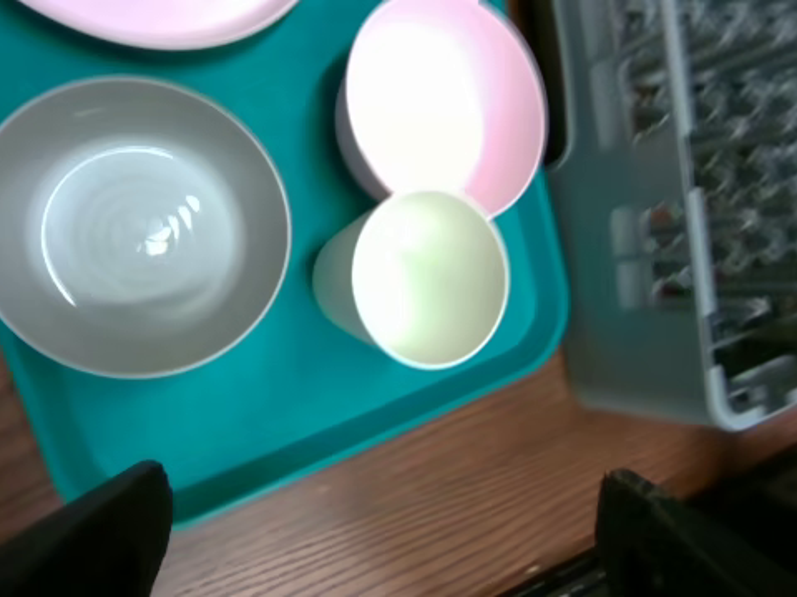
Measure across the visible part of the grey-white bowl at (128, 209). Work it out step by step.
Real size ≈ 11.9 cm
Edges: (127, 77), (127, 377)
Apparent size = 377 − 77 = 300 px
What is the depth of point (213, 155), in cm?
25.2
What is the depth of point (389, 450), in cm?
31.8
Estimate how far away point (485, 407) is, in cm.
34.7
